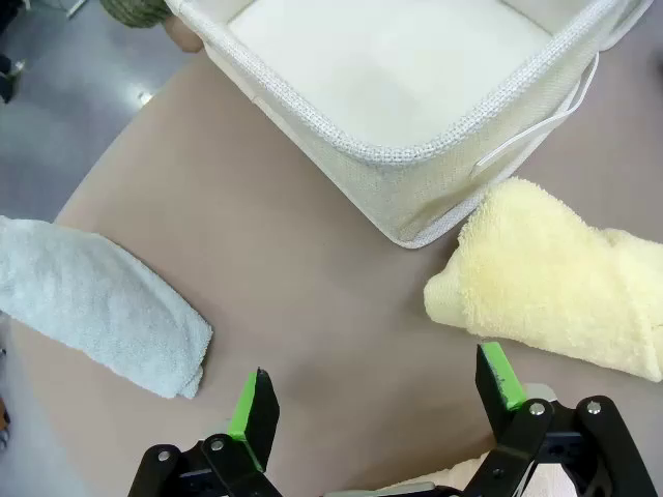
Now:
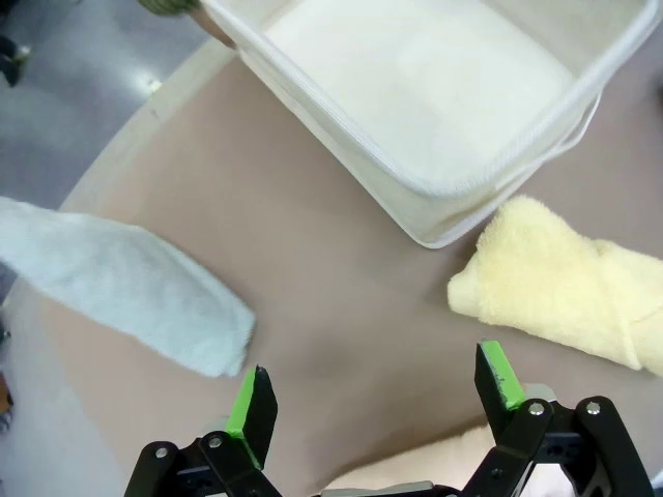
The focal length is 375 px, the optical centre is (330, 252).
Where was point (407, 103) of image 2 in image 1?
[380, 85]
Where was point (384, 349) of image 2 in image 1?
[359, 367]
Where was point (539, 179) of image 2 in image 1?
[534, 165]
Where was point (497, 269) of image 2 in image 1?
[485, 267]
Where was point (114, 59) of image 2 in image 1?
[106, 74]
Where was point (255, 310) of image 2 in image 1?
[212, 324]
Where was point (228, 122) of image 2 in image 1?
[189, 119]
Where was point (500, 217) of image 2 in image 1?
[487, 203]
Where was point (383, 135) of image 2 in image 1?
[353, 122]
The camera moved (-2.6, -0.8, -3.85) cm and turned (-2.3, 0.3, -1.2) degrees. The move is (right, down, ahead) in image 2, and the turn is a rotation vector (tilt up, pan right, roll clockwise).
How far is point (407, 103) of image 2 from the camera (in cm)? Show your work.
Same point in image 1: (380, 85)
Lens distortion: too large to triangulate
Estimated depth ~ 28.8 cm
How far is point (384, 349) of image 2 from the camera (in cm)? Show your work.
Same point in image 1: (359, 367)
Lens distortion: small
Without the rotation = (359, 367) rotated by (2.3, -0.3, 1.2) degrees = (354, 351)
Parallax in x = 354 - 384 = -30 px
Pixels from centre = 354 - 330 = 24 px
Depth = (focal length * move right - pixels from centre * move ahead) / parallax = (375 * (-2.6) - 24 * (-3.85)) / (-30) = (-975 - (-92.4)) / (-30) = -882.6 / (-30) = 29.4 cm
